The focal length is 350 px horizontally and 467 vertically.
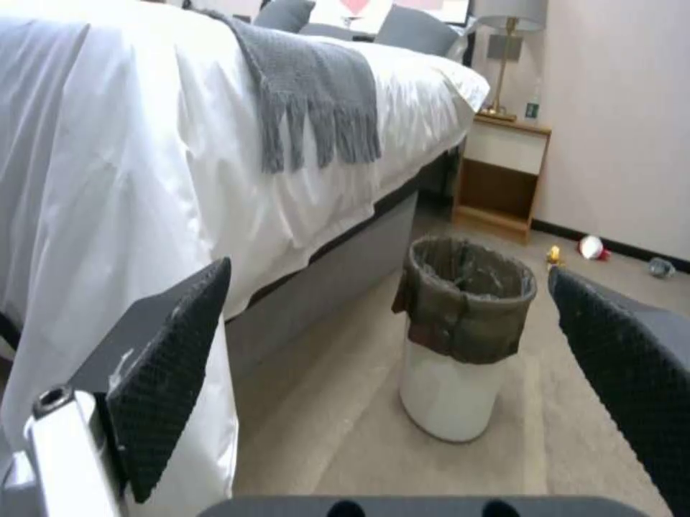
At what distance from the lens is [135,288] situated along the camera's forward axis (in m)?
0.348

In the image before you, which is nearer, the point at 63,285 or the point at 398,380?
the point at 63,285

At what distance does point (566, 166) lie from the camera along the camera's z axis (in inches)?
71.36

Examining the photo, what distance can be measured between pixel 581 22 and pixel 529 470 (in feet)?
5.619

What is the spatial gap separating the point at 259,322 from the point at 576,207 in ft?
5.927

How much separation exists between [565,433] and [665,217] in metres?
1.489

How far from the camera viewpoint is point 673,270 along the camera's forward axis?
1.615 meters

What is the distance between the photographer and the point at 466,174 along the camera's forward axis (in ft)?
6.502

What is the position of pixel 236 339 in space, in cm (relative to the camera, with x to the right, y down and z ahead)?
(-21.2, 11.9, 69.8)

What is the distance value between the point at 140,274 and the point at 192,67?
0.634 feet

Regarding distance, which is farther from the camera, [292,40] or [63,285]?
[292,40]

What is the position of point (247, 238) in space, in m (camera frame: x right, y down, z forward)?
(-0.134, -0.022, 0.493)

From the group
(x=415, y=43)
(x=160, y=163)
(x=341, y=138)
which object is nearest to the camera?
(x=160, y=163)

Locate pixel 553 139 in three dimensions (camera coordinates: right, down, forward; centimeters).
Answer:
(109.7, -46.9, 181.3)

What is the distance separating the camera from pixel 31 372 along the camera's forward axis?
369mm

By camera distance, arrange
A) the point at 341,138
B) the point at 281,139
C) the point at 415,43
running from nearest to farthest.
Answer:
the point at 281,139 < the point at 341,138 < the point at 415,43

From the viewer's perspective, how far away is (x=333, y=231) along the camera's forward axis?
788 mm

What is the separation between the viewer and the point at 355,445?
647 mm

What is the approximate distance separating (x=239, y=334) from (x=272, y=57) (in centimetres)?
40.1

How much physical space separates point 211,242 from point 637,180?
2055 millimetres

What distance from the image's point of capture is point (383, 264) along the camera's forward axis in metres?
1.229

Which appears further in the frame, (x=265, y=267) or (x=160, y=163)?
(x=265, y=267)

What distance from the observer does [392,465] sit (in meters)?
0.622
